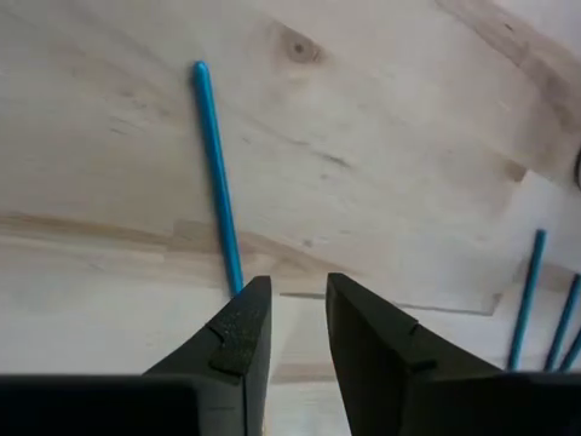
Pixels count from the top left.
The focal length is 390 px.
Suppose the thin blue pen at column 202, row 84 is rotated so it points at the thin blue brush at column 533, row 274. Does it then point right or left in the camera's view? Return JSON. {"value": "right"}
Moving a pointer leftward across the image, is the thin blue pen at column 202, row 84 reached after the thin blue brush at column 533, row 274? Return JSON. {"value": "yes"}
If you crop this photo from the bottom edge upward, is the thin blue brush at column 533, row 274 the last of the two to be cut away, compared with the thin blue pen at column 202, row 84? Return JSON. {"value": "no"}
